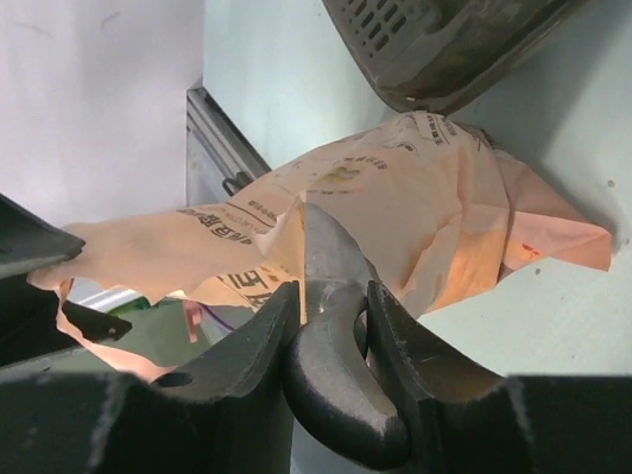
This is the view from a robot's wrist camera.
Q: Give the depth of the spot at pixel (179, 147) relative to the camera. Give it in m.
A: 0.878 m
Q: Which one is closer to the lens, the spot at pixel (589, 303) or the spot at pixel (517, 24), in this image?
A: the spot at pixel (517, 24)
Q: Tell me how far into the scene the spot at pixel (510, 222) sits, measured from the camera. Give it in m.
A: 0.283 m
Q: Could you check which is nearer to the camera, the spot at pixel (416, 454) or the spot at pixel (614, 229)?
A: the spot at pixel (416, 454)
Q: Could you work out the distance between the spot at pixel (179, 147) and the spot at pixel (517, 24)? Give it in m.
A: 0.751 m
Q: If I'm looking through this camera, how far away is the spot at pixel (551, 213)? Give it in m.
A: 0.280 m
